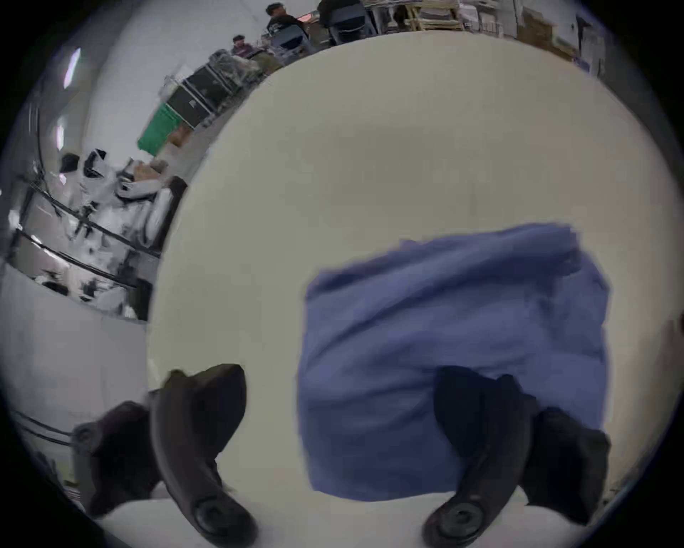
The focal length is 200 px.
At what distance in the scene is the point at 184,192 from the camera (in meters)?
1.471

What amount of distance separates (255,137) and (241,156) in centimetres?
6.2

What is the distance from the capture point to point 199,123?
9.672 ft

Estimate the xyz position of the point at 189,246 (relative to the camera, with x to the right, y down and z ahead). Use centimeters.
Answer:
(-33.2, -6.3, 35.9)

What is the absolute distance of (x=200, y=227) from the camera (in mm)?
360

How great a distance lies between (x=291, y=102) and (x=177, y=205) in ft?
5.594

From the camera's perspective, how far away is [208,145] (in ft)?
7.479

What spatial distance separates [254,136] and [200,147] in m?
3.663

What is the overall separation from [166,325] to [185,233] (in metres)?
0.218

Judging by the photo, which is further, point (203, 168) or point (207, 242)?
point (203, 168)

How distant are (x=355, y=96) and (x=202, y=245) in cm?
44.5

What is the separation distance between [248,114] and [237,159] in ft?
0.943

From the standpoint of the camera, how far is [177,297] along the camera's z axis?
0.334 m

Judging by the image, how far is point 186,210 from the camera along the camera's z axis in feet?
1.379

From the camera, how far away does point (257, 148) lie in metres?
0.376

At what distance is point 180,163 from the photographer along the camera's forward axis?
2.939 metres

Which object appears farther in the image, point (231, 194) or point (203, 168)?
point (203, 168)

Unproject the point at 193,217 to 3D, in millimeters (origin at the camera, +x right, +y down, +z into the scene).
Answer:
(-353, -138, 386)

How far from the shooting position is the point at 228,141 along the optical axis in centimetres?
46.1

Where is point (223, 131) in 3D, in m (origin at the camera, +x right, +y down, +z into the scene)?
(-0.436, -0.530, 0.538)

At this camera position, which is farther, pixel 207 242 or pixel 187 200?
pixel 187 200
